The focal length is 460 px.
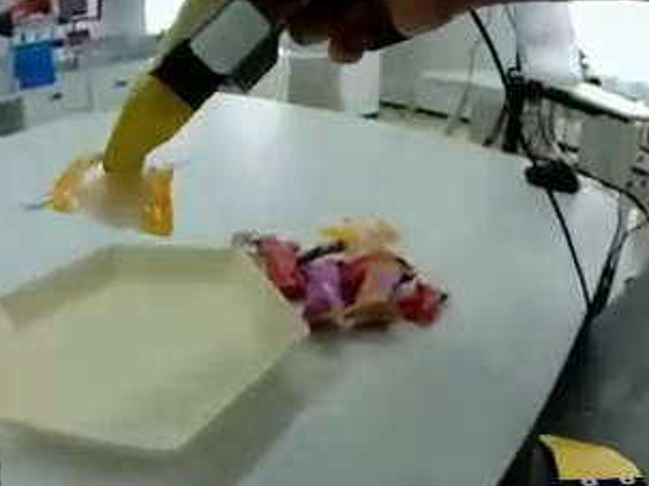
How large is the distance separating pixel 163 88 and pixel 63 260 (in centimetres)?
29.0

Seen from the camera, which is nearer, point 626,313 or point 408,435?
point 408,435

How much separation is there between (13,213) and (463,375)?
1.793ft

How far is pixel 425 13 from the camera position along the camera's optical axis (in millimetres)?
210

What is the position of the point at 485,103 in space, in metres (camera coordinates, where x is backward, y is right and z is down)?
(-2.173, 0.846, -0.712)

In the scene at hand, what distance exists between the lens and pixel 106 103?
2298 millimetres

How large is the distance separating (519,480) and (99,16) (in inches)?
234.25

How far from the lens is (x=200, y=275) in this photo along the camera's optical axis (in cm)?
34.8

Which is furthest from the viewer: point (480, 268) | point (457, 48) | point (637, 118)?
point (457, 48)

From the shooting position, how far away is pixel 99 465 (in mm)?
197

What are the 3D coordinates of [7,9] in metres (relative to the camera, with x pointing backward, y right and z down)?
(-4.620, -4.332, -3.405)

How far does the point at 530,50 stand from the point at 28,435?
1025 mm

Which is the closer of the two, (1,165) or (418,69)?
(1,165)

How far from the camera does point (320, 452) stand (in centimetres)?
22.4

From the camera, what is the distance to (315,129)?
897 mm

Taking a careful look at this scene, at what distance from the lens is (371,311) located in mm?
320

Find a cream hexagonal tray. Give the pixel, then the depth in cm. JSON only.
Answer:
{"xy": [125, 354], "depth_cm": 27.3}

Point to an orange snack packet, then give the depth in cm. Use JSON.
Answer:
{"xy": [110, 191], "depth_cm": 19.5}

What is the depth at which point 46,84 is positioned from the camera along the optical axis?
2107mm
